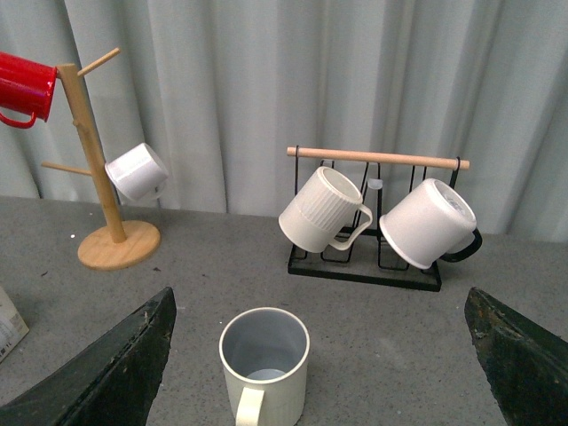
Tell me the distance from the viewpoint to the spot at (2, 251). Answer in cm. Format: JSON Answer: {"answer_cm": 59.4}
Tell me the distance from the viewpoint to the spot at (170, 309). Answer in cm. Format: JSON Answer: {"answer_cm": 9.6}
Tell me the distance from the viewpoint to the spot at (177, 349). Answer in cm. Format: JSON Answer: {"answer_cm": 42.5}
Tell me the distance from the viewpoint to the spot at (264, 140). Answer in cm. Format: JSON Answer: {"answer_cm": 61.3}
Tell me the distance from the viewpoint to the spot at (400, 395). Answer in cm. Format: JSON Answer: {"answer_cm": 37.3}
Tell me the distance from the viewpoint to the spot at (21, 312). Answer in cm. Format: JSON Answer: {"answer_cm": 47.4}
